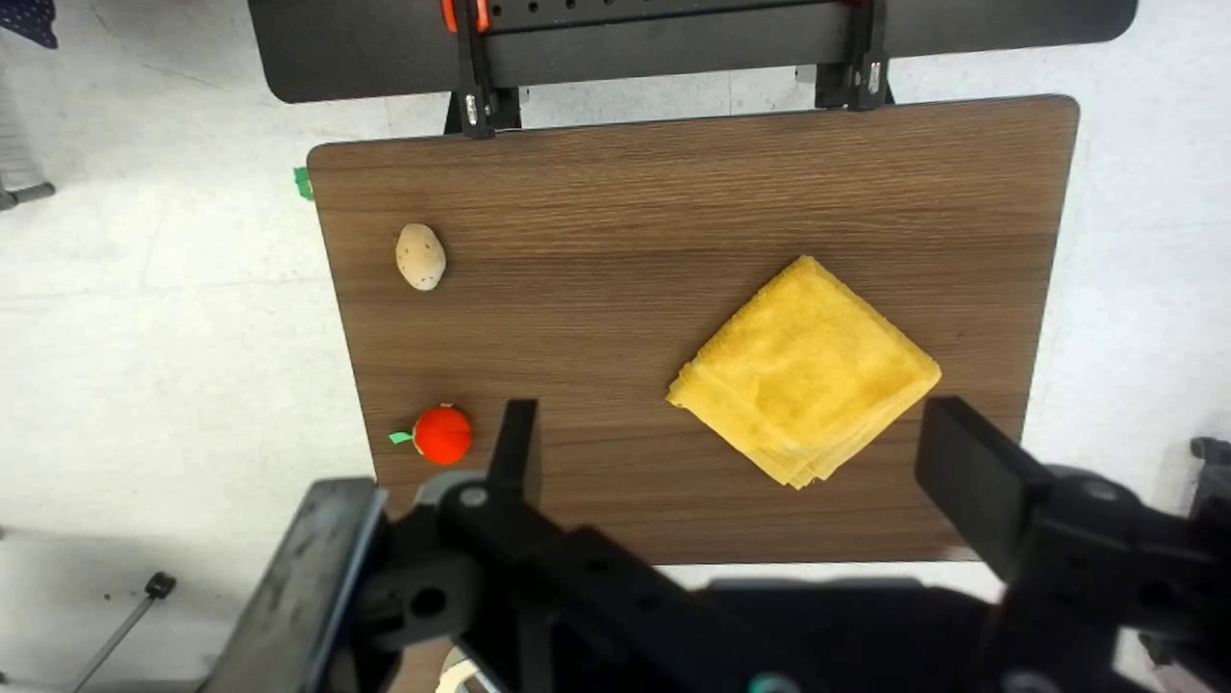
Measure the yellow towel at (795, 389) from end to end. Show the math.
True span ≈ 17.2 cm
Endpoints: (737, 449), (873, 309)
Span in the image = sqrt((873 - 737)^2 + (449 - 309)^2) = 195 px
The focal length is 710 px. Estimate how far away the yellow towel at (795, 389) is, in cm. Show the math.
Depth = focal length * true span / span in the image = 710 * 17.2 / 195 = 62.6 cm
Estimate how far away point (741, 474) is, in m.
0.681
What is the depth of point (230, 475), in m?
1.555
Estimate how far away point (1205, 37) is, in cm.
106.2
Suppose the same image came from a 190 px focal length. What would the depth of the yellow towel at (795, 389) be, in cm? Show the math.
Depth = focal length * true span / span in the image = 190 * 17.2 / 195 = 16.8 cm
